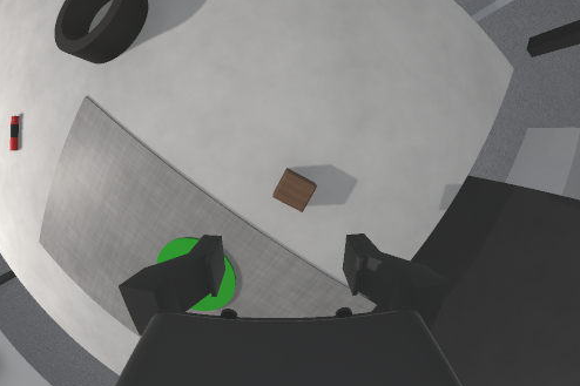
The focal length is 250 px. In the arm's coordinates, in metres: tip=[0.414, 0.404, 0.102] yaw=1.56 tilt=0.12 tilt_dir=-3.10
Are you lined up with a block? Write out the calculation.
Block: at (295, 190)
Spot straight below the gripper: (283, 206)
Error right in the image ≈ 0.010 m
Error up in the image ≈ 0.019 m
Image right, in the arm's axes = (cos(yaw), sin(yaw)) = (cos(1.56), sin(1.56)) = (0.011, 1.000)
Image up, in the arm's axes = (-sin(yaw), cos(yaw)) = (-1.000, 0.011)
Move = error right × image right + error up × image up = 0.010 × (0.011, 1.000) + 0.019 × (-1.000, 0.011) = (-0.019, 0.010) m
New position = tip + move = (0.414, 0.404) + (-0.019, 0.010) = (0.395, 0.414) m
Length of the move = √((-0.019)² + 0.010²) = 0.021 m
Lined up (within 0.02 m)? 0.021 ≥ 0.02, so no
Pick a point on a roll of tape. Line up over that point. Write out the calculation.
Roll of tape: at (113, 26)
Spot straight below the gripper: (283, 206)
Error right in the image ≈ -0.155 m
Error up in the image ≈ 0.173 m
Image right, in the arm's axes = (cos(yaw), sin(yaw)) = (cos(1.56), sin(1.56)) = (0.011, 1.000)
Image up, in the arm's axes = (-sin(yaw), cos(yaw)) = (-1.000, 0.011)
Move = error right × image right + error up × image up = -0.155 × (0.011, 1.000) + 0.173 × (-1.000, 0.011) = (-0.175, -0.153) m
New position = tip + move = (0.414, 0.404) + (-0.175, -0.153) = (0.239, 0.251) m
Length of the move = √((-0.175)² + (-0.153)²) = 0.232 m
Lined up already (within 0.02 m)? 0.232 ≥ 0.02, so no
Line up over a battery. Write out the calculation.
Battery: at (14, 133)
Spot straight below the gripper: (283, 206)
Error right in the image ≈ -0.380 m
Error up in the image ≈ 0.095 m
Image right, in the arm's axes = (cos(yaw), sin(yaw)) = (cos(1.56), sin(1.56)) = (0.011, 1.000)
Image up, in the arm's axes = (-sin(yaw), cos(yaw)) = (-1.000, 0.011)
Move = error right × image right + error up × image up = -0.380 × (0.011, 1.000) + 0.095 × (-1.000, 0.011) = (-0.099, -0.379) m
New position = tip + move = (0.414, 0.404) + (-0.099, -0.379) = (0.315, 0.025) m
Length of the move = √((-0.099)² + (-0.379)²) = 0.392 m
Lined up already (within 0.02 m)? 0.392 ≥ 0.02, so no
